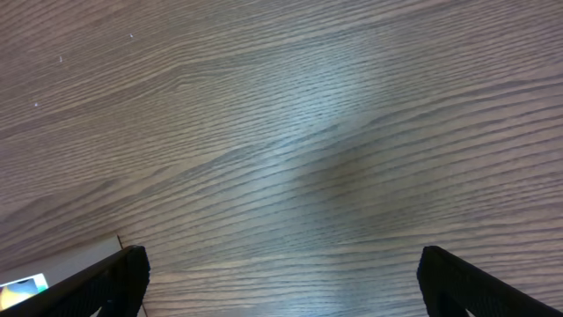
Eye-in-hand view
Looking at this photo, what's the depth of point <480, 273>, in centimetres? 7.1 cm
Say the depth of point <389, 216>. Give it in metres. 0.282 m
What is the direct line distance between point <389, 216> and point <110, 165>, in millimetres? 313 mm
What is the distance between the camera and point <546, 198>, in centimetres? 25.8 cm
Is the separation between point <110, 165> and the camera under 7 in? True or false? false
